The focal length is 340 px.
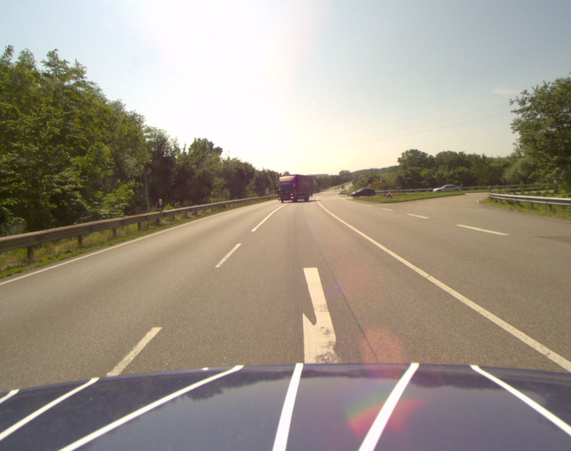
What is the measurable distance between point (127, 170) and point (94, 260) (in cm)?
2154

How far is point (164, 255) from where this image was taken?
9.38 meters

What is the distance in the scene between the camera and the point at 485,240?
31.5ft

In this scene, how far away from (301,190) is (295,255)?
118 feet

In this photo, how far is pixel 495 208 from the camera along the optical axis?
834 inches

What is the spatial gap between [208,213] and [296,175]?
72.0 feet

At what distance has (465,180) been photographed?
71244 mm

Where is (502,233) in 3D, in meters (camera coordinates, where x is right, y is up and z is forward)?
(6.92, -0.25, 10.62)

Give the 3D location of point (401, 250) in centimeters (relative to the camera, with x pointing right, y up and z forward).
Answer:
(292, -62, 855)

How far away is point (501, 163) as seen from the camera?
236ft

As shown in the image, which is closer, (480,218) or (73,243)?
(73,243)

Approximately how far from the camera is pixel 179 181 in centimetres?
3419

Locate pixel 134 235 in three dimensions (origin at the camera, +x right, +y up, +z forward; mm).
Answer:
(-5973, -343, 13937)

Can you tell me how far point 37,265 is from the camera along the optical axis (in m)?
8.53

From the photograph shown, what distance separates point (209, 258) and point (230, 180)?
4928cm

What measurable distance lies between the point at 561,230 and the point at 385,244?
251 inches

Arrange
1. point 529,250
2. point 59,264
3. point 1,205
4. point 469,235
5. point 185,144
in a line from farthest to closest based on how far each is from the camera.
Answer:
point 185,144, point 1,205, point 469,235, point 59,264, point 529,250

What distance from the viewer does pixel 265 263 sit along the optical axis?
7.82 meters

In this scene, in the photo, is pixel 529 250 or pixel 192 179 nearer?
pixel 529 250

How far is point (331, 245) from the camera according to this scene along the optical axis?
9820 millimetres

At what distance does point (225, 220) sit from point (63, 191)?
7.66 meters

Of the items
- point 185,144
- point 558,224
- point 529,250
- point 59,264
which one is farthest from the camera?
point 185,144

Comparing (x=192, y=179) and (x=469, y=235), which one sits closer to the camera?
(x=469, y=235)
